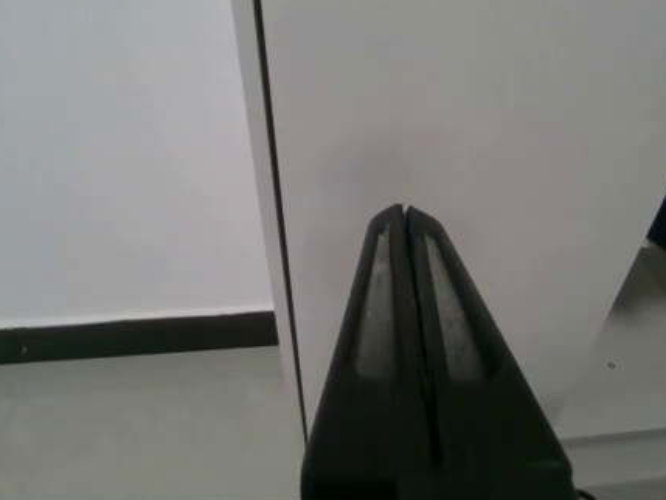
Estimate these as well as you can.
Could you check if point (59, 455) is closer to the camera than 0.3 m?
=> No
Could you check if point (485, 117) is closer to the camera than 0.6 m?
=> Yes
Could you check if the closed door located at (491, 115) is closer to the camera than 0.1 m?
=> No
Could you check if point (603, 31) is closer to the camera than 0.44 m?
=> Yes
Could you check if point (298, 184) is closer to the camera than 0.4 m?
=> Yes
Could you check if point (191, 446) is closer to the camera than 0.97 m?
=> Yes
